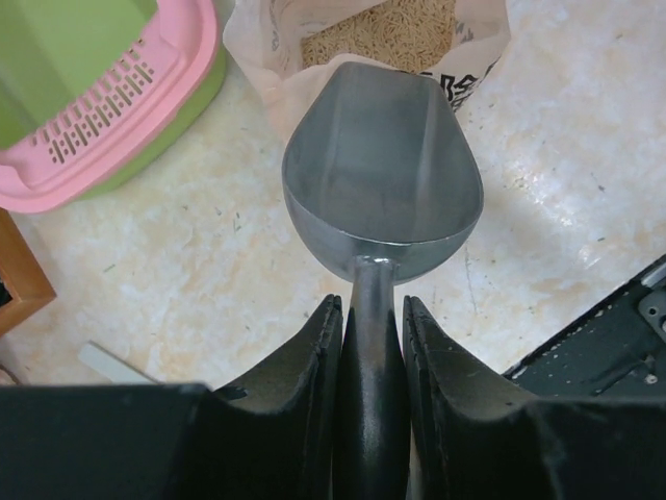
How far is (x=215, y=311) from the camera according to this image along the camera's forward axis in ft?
1.621

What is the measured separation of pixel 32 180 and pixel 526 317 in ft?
1.542

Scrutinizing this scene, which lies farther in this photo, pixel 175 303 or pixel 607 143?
pixel 175 303

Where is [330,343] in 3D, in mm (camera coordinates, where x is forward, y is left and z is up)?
(108, 0, -22)

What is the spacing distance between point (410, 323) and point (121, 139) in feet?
1.226

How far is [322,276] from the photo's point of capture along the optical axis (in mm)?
469

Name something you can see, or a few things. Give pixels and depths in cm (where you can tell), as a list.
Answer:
- silver metal scoop [381, 166]: 16.0 cm
- white strip [113, 363]: 51.4 cm
- peach bag [265, 48]

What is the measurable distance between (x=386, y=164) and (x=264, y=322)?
0.351 metres

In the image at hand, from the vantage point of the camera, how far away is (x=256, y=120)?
482 mm

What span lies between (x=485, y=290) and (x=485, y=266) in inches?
0.93

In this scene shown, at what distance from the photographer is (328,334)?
0.361 feet

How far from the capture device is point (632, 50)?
40.0 cm

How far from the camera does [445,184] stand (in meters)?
0.164

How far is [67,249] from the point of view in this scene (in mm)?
531

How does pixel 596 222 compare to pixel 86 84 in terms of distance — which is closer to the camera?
pixel 596 222

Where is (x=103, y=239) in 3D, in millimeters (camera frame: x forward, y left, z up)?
(522, 253, 12)

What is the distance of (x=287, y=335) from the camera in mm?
477

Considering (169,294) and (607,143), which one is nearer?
(607,143)
